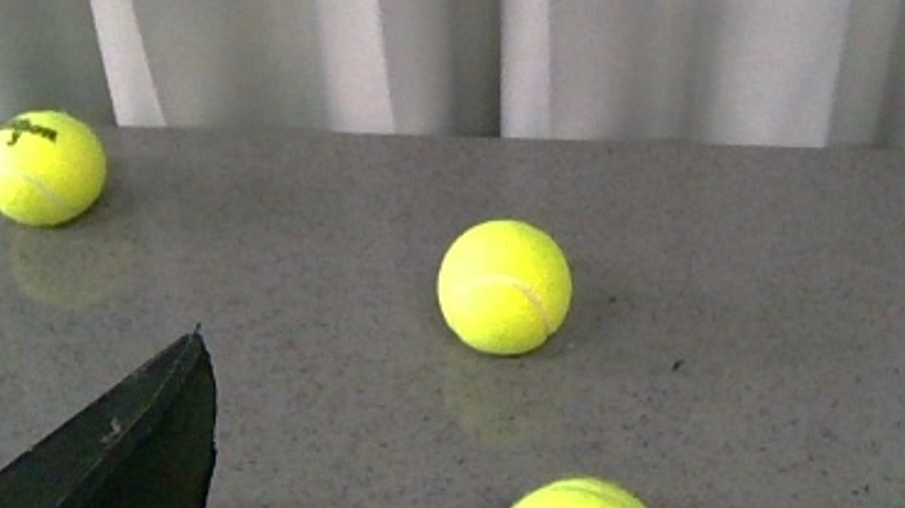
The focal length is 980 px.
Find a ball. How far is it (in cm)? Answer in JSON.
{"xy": [506, 285], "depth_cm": 47.3}
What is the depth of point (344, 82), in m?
0.706
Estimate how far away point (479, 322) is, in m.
0.479
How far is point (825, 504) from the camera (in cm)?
42.8
